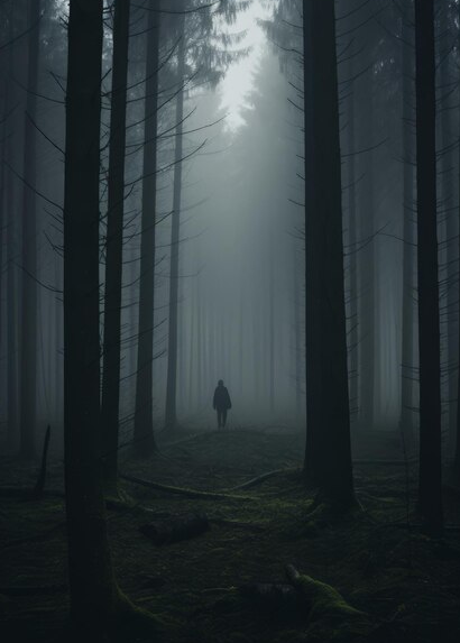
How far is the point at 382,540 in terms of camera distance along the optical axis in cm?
523

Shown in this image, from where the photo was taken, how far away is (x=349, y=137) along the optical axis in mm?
16813

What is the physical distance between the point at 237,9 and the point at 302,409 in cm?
2006

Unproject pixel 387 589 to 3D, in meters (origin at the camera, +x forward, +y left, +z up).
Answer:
(4.31, -1.34, -2.28)

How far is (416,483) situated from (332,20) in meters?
6.89

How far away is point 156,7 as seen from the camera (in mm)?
12394

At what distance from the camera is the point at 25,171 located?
12.6m

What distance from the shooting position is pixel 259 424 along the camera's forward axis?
2100 cm

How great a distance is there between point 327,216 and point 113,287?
3.28 metres

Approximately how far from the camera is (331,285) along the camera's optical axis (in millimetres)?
6472

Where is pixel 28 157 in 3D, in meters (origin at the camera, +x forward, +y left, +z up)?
(12.74, 5.15, 4.19)

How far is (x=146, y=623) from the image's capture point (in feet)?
12.3

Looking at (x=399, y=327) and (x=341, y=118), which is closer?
(x=341, y=118)

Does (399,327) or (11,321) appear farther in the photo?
(399,327)

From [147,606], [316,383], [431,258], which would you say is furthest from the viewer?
[316,383]

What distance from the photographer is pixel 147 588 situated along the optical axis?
15.0ft

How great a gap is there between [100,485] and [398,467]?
8116 millimetres

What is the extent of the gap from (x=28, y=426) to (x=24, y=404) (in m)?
0.73

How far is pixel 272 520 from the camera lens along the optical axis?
6.57m

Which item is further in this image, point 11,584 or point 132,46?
point 132,46

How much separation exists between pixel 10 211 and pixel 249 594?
1686 cm

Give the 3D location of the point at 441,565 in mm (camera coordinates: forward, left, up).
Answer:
(4840, -2019, -2324)

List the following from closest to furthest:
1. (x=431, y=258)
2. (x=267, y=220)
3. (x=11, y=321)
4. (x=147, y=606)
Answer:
(x=147, y=606), (x=431, y=258), (x=11, y=321), (x=267, y=220)
